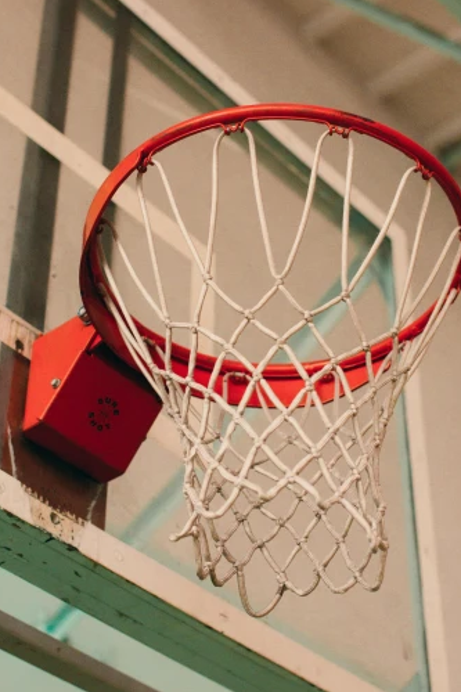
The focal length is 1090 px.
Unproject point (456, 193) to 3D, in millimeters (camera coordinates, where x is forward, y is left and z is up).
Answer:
(2007, -417, 282)

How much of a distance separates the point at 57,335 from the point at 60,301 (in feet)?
0.52

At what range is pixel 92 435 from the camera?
6.04ft

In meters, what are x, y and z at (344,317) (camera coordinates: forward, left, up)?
(2.47, -0.26, 0.06)

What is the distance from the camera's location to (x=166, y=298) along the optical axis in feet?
7.32

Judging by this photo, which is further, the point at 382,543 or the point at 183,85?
the point at 183,85

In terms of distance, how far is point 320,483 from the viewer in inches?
97.7

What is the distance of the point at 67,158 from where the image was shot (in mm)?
2316

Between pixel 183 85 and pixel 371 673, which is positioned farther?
pixel 183 85

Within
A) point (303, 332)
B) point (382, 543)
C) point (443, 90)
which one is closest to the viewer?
point (382, 543)

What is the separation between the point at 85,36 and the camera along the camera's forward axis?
2.62 m

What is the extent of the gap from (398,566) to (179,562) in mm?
694

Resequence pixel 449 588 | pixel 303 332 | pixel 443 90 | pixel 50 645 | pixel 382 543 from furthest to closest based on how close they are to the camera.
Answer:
1. pixel 443 90
2. pixel 449 588
3. pixel 303 332
4. pixel 50 645
5. pixel 382 543

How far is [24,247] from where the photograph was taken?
2066 mm

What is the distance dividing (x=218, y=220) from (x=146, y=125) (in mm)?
356

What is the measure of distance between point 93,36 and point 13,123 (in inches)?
19.1

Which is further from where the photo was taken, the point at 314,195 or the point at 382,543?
the point at 314,195

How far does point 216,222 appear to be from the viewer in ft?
7.99

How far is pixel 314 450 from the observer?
1.78m

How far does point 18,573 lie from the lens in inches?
69.8

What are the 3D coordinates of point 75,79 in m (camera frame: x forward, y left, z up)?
(2.51, 0.36, 0.62)

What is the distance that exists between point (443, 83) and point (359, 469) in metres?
3.56

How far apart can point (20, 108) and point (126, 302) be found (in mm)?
518
